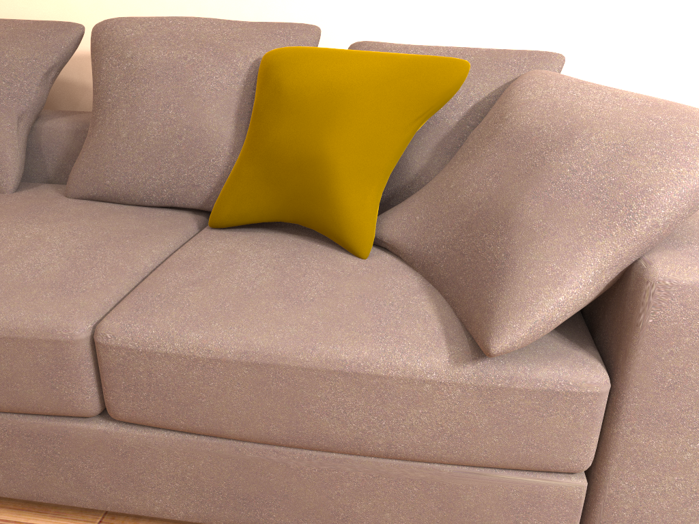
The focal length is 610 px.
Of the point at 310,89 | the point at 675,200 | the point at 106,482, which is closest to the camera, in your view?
the point at 675,200

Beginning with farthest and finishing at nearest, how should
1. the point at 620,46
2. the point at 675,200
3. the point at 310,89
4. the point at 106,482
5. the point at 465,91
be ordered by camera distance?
1. the point at 620,46
2. the point at 465,91
3. the point at 310,89
4. the point at 106,482
5. the point at 675,200

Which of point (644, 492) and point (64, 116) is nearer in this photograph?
point (644, 492)

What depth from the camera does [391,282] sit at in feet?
4.49

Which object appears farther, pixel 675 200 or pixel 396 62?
pixel 396 62

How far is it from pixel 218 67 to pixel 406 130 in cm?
66

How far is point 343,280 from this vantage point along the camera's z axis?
1375 millimetres

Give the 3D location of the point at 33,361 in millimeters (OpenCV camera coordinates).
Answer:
(-656, 206, 1258)

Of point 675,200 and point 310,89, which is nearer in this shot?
point 675,200

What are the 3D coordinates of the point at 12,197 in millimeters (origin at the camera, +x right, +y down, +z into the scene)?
(-1089, -209, 1958)

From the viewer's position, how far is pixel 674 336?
3.43ft

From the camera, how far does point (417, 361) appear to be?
114 centimetres

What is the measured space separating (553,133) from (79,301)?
41.6 inches

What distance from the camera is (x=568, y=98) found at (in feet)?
4.34

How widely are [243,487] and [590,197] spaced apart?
3.05ft

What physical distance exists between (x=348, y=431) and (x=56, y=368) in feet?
2.04

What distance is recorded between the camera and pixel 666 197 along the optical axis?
3.38ft

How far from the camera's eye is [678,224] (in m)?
1.05

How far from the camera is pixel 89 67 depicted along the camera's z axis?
2497mm

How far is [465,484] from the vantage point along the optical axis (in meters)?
1.23

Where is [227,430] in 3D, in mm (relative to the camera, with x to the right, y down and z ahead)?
(-252, 349, 1252)

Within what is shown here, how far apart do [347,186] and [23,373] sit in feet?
2.70

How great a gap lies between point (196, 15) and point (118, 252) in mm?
1243
